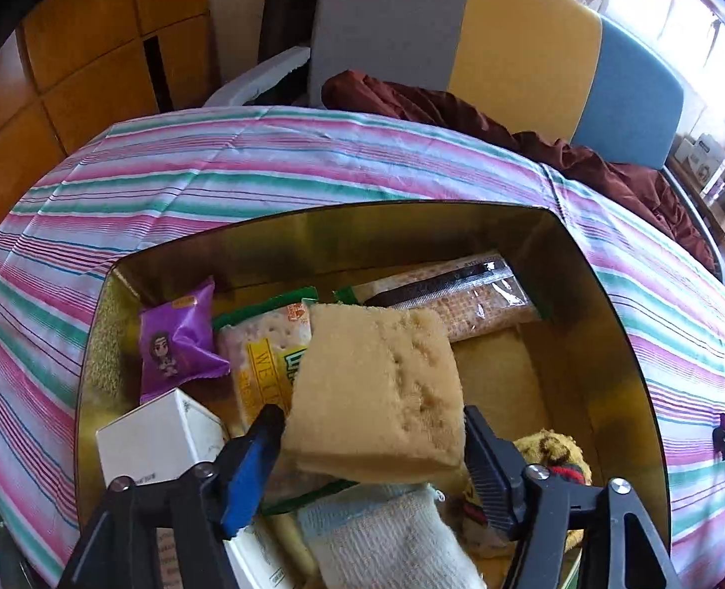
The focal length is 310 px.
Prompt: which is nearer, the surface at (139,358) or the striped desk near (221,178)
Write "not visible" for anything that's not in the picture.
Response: The surface at (139,358)

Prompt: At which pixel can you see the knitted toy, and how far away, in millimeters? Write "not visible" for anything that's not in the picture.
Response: (556,452), 85 mm

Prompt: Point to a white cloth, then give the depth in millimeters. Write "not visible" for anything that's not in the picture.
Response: (396,542), 79 mm

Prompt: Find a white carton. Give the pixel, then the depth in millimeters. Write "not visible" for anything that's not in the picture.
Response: (157,442), 84 mm

